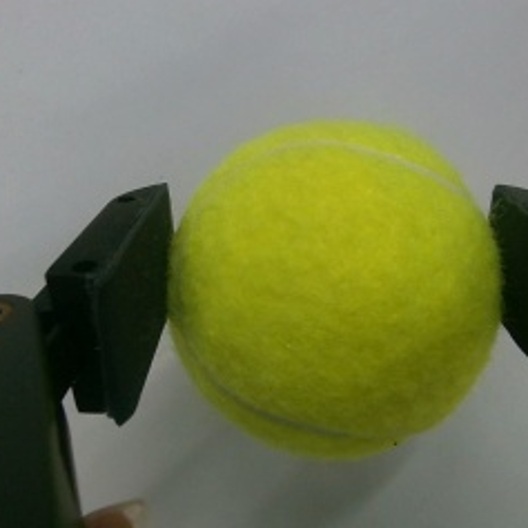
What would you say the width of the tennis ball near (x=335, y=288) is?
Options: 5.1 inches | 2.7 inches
2.7 inches

